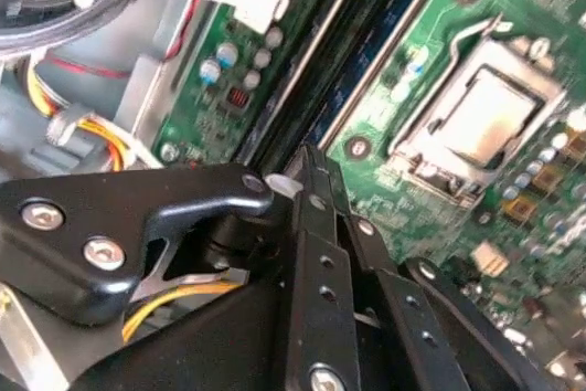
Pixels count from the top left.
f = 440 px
Input: From end to end, how long is the square silver processor at (499, 97)? A rough figure will do.
Output: 7cm
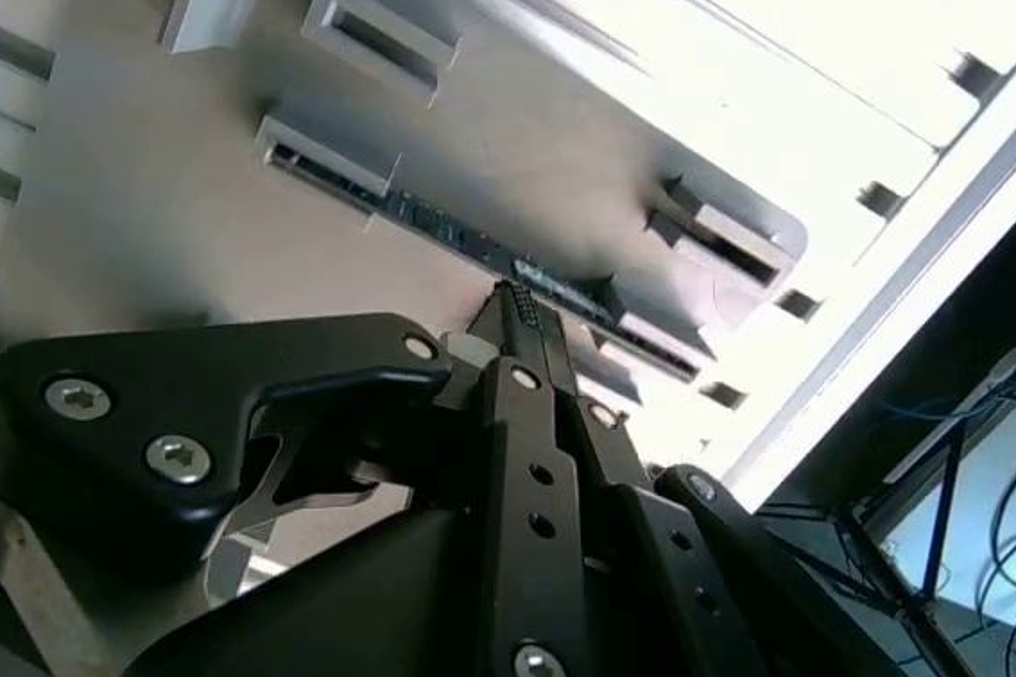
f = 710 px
Input: From end to end, how long is the grey holder block at (348, 24)? A rough figure will do.
Output: 3cm
